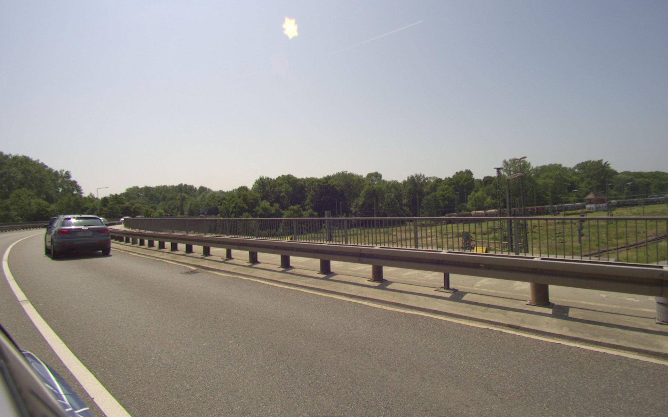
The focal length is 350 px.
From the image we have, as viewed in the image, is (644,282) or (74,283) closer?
(644,282)

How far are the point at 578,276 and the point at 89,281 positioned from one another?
379 inches

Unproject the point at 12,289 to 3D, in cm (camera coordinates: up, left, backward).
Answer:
(-173, 687, -754)

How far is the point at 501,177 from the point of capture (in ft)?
189

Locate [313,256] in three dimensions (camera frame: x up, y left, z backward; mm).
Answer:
(-986, 313, -7199)

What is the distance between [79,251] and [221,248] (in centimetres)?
563

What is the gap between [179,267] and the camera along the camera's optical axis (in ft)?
33.7

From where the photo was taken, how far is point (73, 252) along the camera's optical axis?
37.3 feet

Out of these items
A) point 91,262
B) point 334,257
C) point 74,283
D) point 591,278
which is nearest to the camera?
point 591,278

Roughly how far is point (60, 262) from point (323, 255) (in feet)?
32.8

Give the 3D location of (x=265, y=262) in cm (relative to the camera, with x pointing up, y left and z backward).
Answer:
(-151, 175, -969)

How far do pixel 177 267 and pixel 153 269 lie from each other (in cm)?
74

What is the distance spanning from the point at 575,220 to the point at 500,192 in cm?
5627

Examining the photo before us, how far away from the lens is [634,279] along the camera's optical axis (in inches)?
152

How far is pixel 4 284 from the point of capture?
27.2 feet

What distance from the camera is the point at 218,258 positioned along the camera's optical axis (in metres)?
11.1

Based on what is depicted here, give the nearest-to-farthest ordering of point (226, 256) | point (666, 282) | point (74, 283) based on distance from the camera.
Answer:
point (666, 282) < point (74, 283) < point (226, 256)

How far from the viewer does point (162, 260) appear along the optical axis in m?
11.8

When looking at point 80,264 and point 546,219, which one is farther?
point 80,264

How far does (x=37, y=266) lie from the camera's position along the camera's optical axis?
1166cm

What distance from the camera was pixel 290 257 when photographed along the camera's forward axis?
7.59 m

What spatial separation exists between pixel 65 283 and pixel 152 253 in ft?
18.7
